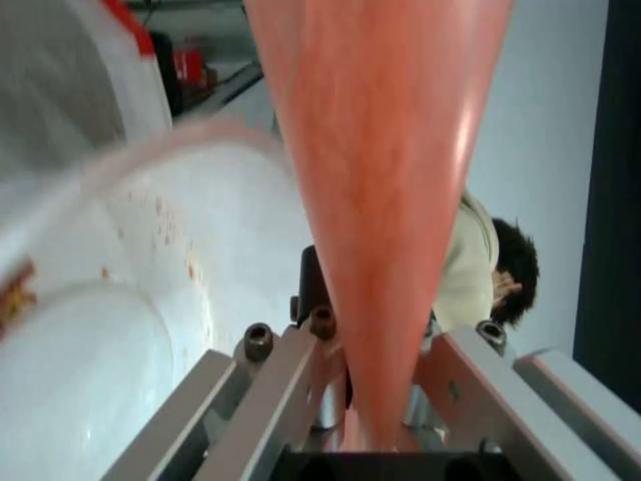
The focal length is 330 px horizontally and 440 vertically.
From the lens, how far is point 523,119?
7.971 ft

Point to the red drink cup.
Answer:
(373,201)

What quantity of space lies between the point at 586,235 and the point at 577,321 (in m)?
0.551

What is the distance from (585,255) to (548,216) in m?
0.488

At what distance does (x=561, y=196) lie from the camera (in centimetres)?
256.0

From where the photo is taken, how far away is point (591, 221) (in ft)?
8.640

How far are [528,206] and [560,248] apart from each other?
41.2 centimetres

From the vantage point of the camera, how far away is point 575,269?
2665 mm

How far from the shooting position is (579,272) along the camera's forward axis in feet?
8.769

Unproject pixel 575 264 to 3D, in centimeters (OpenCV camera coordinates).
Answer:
(207.9, 14.4, 265.9)

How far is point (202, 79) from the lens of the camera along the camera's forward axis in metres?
2.202

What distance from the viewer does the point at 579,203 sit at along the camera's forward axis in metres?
2.591

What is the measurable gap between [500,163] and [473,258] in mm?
2037

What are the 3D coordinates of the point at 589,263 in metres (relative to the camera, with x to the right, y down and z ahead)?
(2.204, 0.136, 2.670)

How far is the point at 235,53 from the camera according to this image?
82.14 inches
